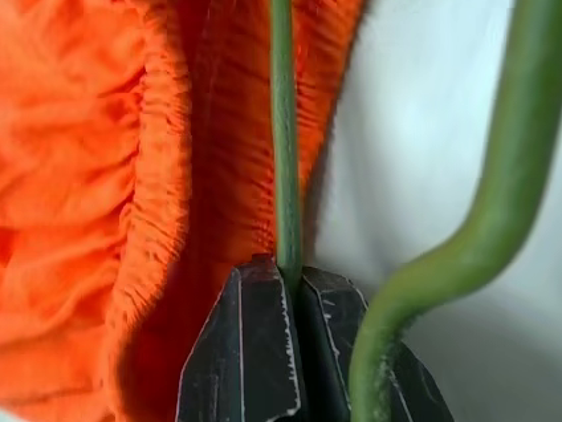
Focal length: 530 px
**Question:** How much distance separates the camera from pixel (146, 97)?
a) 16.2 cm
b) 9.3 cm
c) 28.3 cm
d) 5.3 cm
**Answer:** b

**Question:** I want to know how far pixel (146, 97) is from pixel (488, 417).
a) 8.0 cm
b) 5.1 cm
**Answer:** a

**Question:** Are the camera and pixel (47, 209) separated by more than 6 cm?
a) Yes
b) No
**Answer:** a

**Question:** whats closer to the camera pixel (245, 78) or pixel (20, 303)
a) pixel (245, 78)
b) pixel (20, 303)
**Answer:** a

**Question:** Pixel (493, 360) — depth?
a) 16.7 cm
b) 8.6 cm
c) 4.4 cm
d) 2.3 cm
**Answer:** b

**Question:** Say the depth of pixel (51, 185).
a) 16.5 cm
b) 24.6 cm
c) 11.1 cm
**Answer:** c

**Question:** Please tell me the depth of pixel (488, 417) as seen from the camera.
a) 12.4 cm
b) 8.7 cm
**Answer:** b

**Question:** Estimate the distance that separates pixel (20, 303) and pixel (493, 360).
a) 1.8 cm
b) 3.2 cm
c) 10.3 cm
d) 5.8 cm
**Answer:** c

